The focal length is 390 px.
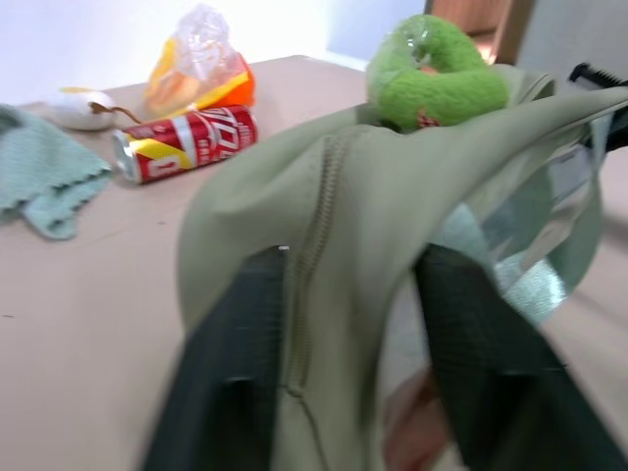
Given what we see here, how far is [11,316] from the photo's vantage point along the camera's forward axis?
24.7 centimetres

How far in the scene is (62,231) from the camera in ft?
1.032

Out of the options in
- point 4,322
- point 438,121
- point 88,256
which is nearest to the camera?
point 438,121

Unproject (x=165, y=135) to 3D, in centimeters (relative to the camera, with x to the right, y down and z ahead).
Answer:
(-14.5, -9.8, 37.1)

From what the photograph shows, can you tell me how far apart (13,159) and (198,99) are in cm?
17.7

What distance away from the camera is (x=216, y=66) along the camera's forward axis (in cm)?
39.2

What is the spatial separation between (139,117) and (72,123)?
76 mm

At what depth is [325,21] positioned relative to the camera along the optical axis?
883 mm

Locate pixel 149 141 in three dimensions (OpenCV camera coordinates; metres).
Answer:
(-0.156, -0.090, 0.362)

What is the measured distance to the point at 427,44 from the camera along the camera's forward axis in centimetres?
16.8

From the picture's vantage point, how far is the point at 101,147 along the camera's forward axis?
1.441 ft

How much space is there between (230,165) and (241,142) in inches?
11.78

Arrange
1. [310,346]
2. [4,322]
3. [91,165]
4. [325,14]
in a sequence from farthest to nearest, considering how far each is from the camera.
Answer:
[325,14] > [91,165] > [4,322] > [310,346]

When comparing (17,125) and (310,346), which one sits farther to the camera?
(17,125)

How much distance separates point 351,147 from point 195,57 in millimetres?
337

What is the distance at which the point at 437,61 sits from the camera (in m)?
0.167

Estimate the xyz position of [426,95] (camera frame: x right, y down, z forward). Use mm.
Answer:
(39, -50, 135)

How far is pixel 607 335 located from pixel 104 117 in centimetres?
53.1

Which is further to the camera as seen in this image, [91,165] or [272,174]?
[91,165]

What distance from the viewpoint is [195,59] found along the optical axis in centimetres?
39.0

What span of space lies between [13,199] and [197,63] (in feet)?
0.687

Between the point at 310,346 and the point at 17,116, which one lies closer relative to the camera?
the point at 310,346

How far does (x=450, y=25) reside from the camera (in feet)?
0.552
